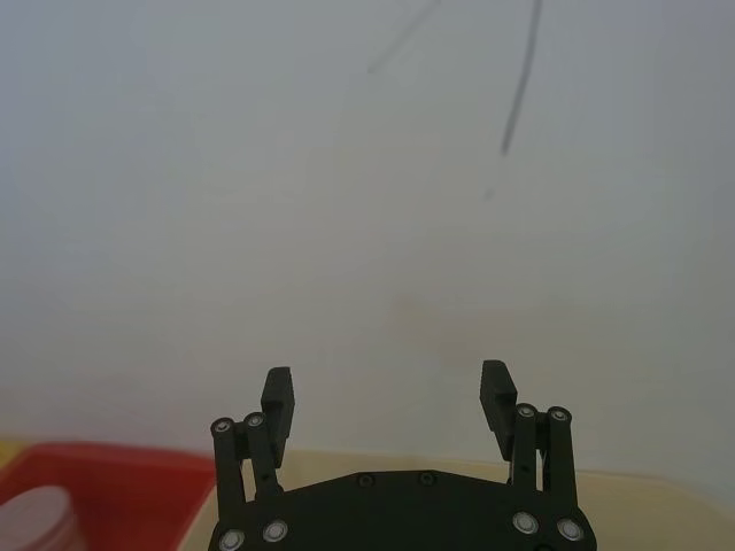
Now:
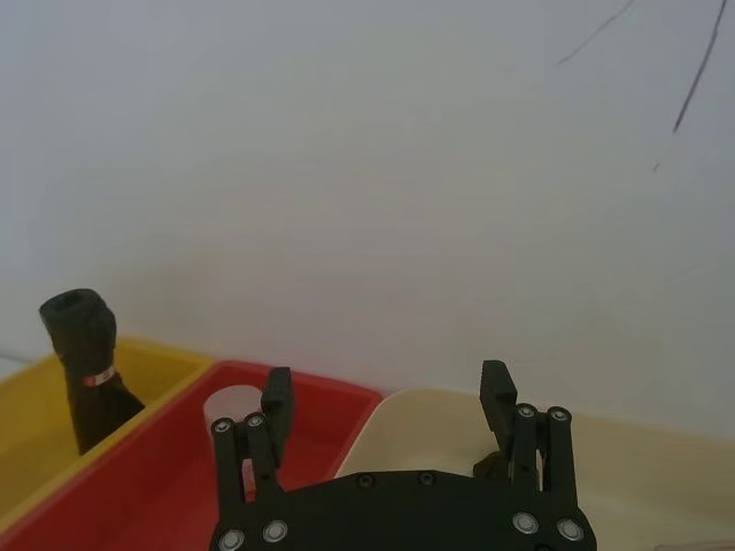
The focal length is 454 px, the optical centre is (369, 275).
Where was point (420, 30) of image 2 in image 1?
[189, 34]
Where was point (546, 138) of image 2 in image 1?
[362, 166]
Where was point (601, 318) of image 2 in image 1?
[452, 360]
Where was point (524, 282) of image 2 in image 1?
[365, 328]
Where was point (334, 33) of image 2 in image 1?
[82, 38]
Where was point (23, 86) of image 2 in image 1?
out of view
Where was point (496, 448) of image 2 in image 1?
hidden
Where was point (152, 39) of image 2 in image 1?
out of view
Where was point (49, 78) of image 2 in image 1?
out of view
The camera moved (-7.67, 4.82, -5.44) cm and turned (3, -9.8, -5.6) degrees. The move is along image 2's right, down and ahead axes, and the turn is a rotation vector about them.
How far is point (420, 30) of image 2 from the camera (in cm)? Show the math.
Match in image 1: (189, 34)
Lens distortion: small
With the camera's turn undone = (189, 34) rotated by (-3, 9.8, 5.6) degrees = (298, 62)
Shift in x = 298 − 420 = -122 px
Pixels from centre = 298 − 369 = -71 px
Depth = (focal length × move right − pixels from centre × move ahead) / shift = (454 × (-7.67) − (-71) × (-5.44)) / (-122) = (-3482.18 − 386.24) / (-122) = -3868.42 / (-122) = 31.7 cm
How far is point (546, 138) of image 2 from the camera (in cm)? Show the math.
Match in image 1: (362, 166)
Lens distortion: small
With the camera's turn undone = (362, 166) rotated by (-3, 9.8, 5.6) degrees = (449, 193)
Shift in x = 449 − 546 = -97 px
Pixels from centre = 449 − 369 = 80 px
Depth = (focal length × move right − pixels from centre × move ahead) / shift = (454 × (-7.67) − 80 × (-5.44)) / (-97) = (-3482.18 − (-435.2)) / (-97) = -3046.98 / (-97) = 31.4 cm
